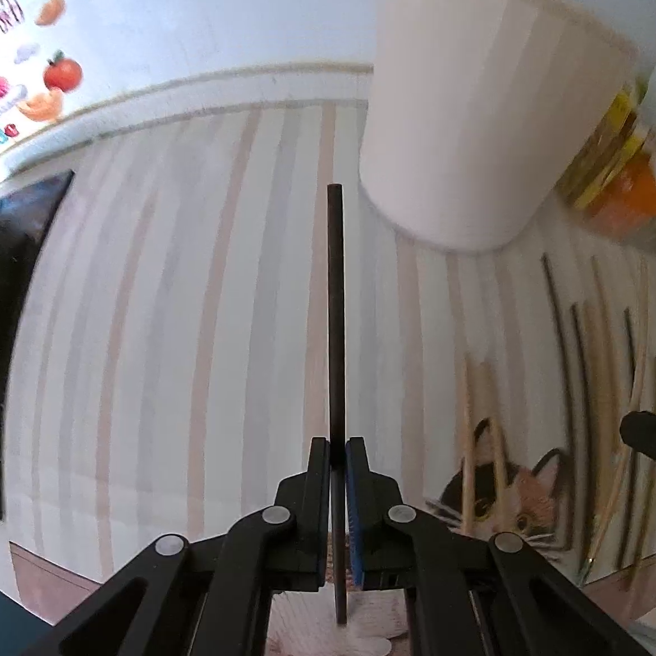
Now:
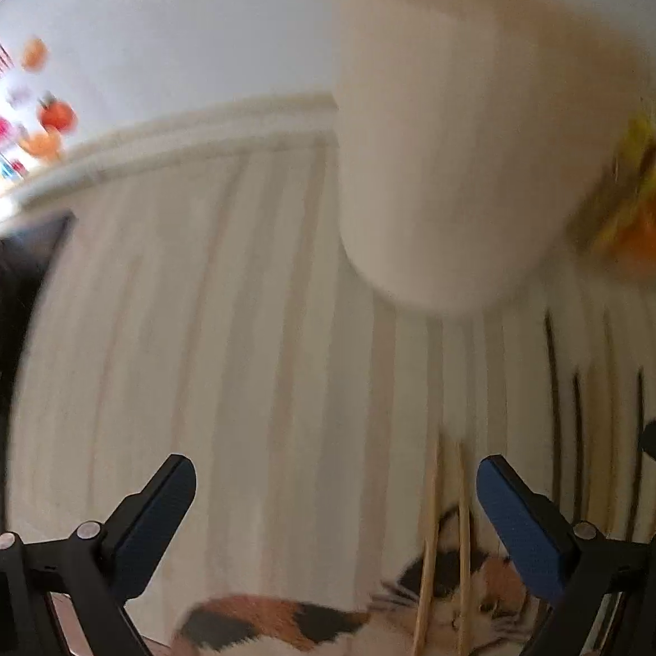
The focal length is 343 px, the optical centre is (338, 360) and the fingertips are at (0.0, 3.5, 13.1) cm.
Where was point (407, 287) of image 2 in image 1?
[429, 223]
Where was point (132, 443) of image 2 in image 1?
[153, 389]
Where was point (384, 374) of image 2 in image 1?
[411, 302]
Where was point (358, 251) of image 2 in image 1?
[380, 192]
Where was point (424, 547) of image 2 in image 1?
[462, 461]
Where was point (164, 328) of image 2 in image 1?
[184, 268]
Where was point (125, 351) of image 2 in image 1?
[142, 294]
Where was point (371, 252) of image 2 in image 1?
[396, 190]
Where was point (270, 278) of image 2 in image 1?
[293, 217]
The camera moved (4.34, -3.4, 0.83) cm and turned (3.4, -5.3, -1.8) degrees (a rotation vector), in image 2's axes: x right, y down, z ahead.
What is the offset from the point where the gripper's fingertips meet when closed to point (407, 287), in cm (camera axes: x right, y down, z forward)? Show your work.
In image 1: (429, 223)
Lens distortion: too large to triangulate
Depth by eye ≈ 20.5 cm
Right of the camera ≈ 4.3 cm
Down from the camera ≈ -4.5 cm
Offset = (right, down, depth) - fingertips = (4.3, -4.5, 20.5) - (0.0, 3.5, 13.1) = (4.3, -8.0, 7.4) cm
Is that point where the fingertips would close? no
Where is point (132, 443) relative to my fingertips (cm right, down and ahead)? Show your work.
In image 1: (153, 389)
Lens distortion: too large to triangulate
Depth by eye ≈ 21.3 cm
Right of the camera ≈ -15.1 cm
Down from the camera ≈ 6.1 cm
Offset = (right, down, depth) - fingertips = (-15.1, 6.1, 21.3) - (0.0, 3.5, 13.1) = (-15.1, 2.6, 8.2) cm
Is that point where the fingertips would close? no
